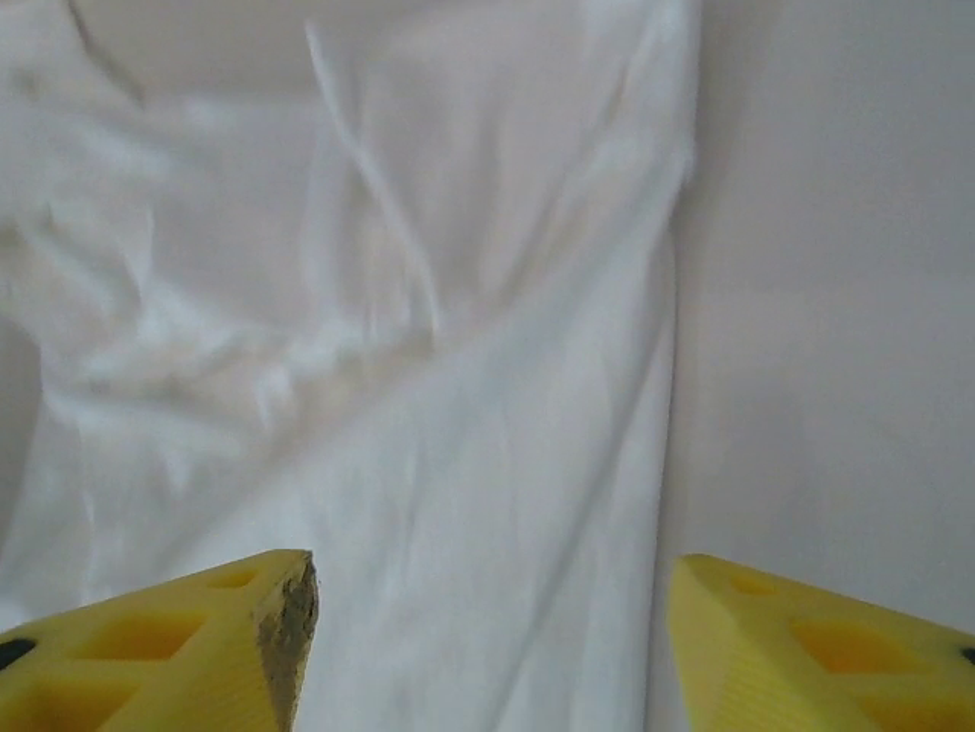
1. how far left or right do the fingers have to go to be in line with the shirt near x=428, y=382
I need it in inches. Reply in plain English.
Taken left-right from the claw, the shirt near x=428, y=382 is located 1.0 inches to the left.
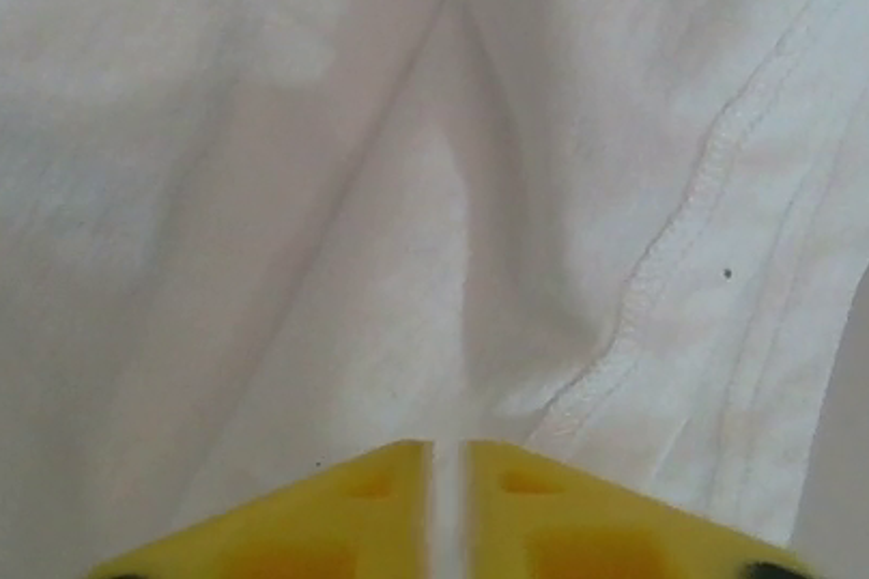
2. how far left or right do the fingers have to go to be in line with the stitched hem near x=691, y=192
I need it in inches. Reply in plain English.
Taken left-right from the claw, the stitched hem near x=691, y=192 is located 1.6 inches to the right.
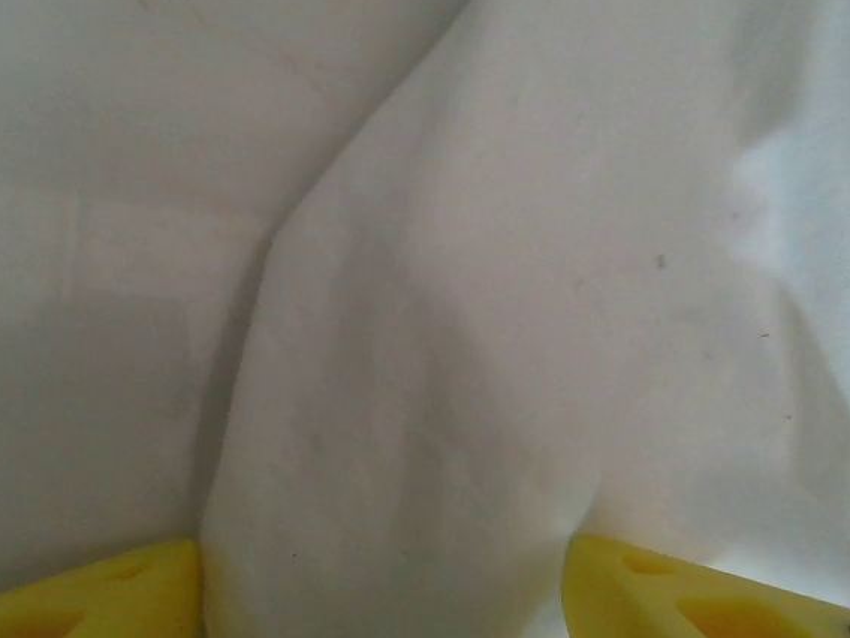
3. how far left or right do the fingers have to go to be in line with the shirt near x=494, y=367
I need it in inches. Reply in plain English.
Taken left-right from the claw, the shirt near x=494, y=367 is located 0.7 inches to the right.
